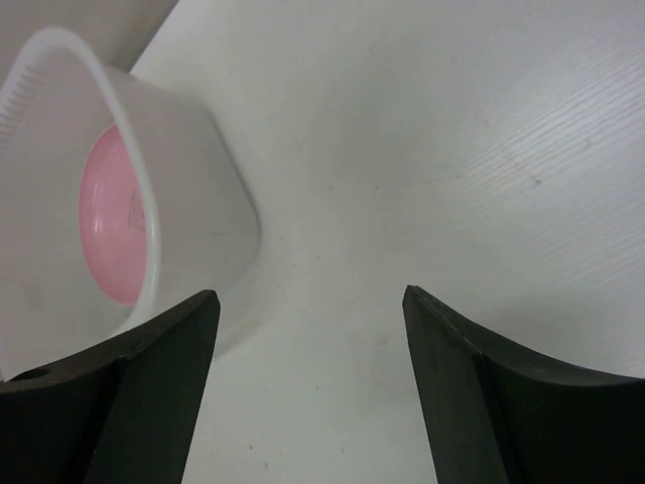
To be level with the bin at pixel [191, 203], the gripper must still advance 0.153 meters.
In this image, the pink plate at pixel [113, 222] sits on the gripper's left.
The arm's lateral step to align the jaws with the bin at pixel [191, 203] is 0.102 meters to the left.
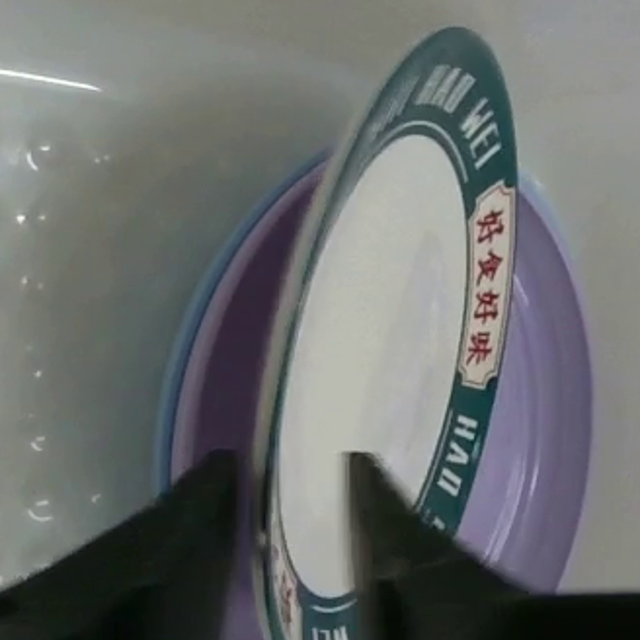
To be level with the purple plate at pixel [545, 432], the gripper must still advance 0.085 meters.
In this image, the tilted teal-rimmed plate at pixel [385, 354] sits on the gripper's right.
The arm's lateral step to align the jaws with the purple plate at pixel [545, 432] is 0.087 meters to the right.
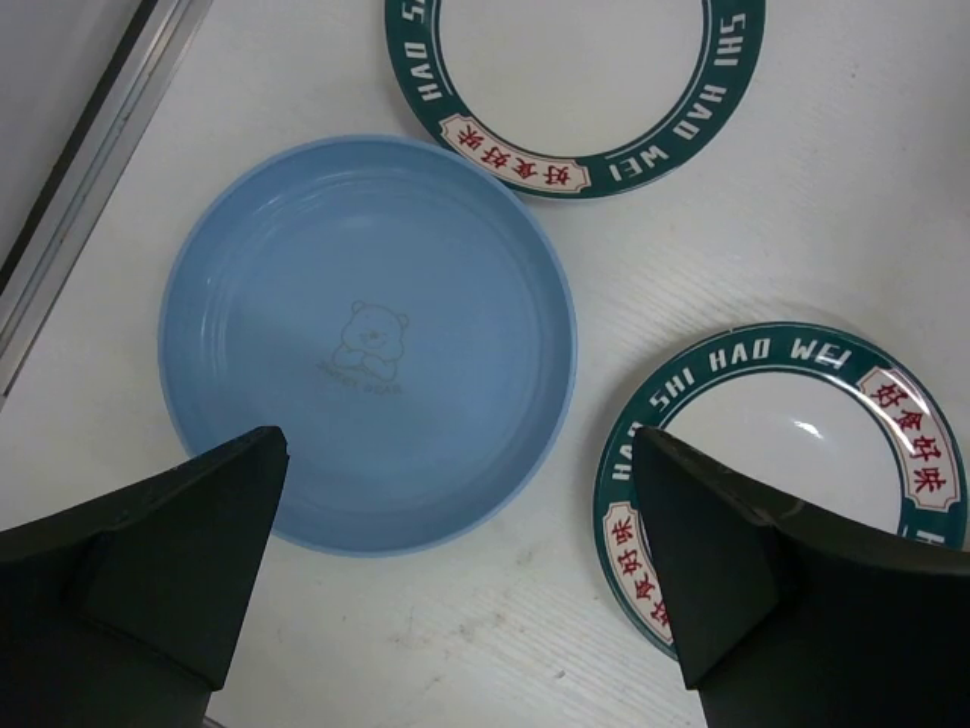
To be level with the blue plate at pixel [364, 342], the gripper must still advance 0.120 meters.
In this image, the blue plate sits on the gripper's left.
